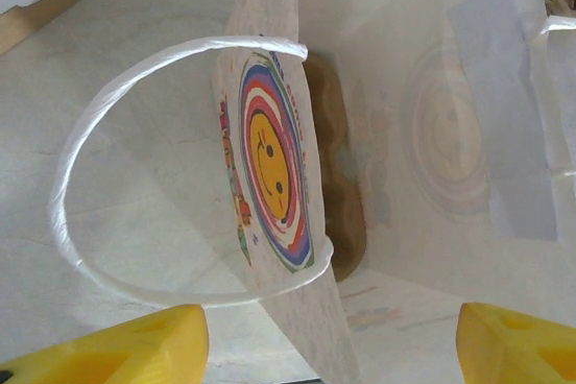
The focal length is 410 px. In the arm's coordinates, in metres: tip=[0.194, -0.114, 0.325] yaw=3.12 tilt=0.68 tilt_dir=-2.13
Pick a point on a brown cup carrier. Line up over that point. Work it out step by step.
Brown cup carrier: pixel (344, 216)
Where the gripper would land: (201, 245)
Error right in the picture ≈ 0.124 m
Error up in the picture ≈ 0.026 m
Picture right, in the arm's axes = (cos(yaw), sin(yaw)) = (cos(3.12), sin(3.12)) = (-1.000, 0.022)
Picture up, in the arm's axes = (-sin(yaw), cos(yaw)) = (-0.022, -1.000)
Move = error right · picture right + error up · picture up = 0.124 · (-1.000, 0.022) + 0.026 · (-0.022, -1.000) = (-0.125, -0.023) m
New position = tip + move = (0.194, -0.114) + (-0.125, -0.023) = (0.069, -0.137) m
Distance to move = √((-0.125)² + (-0.023)²) = 0.127 m
Lined up to begin with (within 0.02 m)? 0.127 ≥ 0.02, so no
